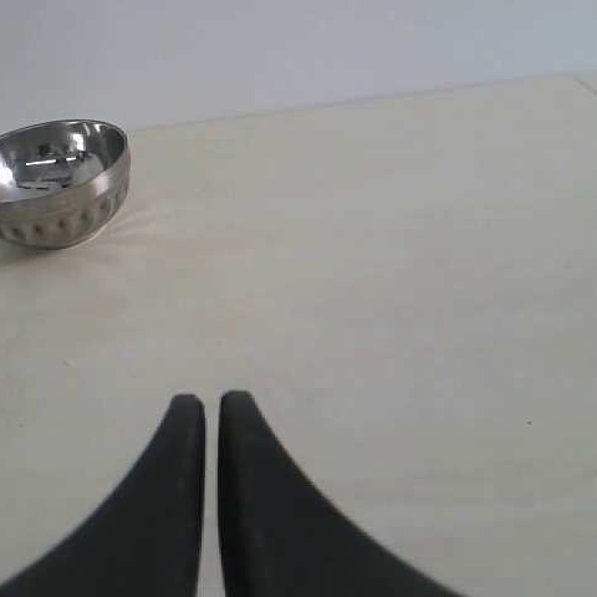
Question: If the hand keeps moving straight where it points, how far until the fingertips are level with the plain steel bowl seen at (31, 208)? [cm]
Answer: 31.3

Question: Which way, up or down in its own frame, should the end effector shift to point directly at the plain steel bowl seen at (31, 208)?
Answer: down

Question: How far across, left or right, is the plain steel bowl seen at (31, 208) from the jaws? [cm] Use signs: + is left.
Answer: +12.1

